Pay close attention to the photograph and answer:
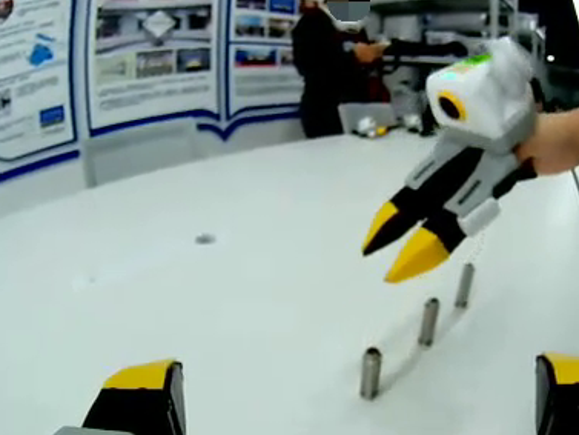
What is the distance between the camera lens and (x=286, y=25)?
2303 millimetres

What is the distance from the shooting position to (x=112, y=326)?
35.0 centimetres

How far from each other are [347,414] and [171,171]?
936 millimetres

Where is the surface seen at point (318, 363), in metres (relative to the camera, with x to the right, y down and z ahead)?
(0.024, 0.143, 0.297)

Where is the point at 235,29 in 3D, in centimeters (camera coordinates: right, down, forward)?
(-45.1, -134.8, 208.9)

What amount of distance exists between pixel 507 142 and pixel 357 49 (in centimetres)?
160.0

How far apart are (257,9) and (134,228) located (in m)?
2.171

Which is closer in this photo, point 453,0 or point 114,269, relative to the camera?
point 114,269

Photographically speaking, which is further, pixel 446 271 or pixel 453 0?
pixel 453 0

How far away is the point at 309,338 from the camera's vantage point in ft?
1.086

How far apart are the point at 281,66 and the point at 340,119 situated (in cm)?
113.0

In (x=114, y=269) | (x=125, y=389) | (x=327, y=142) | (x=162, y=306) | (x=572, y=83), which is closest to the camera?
(x=125, y=389)

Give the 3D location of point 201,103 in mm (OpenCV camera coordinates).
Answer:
(-645, -788, 2165)

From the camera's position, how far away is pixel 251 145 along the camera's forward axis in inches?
99.58

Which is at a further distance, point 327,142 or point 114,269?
point 327,142

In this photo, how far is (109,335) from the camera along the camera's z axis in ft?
1.097

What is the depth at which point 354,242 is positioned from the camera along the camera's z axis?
0.521m

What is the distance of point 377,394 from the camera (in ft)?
0.825

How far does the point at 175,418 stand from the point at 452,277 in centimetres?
41.4

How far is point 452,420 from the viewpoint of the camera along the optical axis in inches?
8.34

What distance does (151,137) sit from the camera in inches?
39.90

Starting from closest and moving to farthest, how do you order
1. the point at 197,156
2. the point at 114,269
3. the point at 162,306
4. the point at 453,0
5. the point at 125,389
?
the point at 125,389 < the point at 162,306 < the point at 114,269 < the point at 197,156 < the point at 453,0

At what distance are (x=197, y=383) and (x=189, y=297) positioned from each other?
14.4 cm
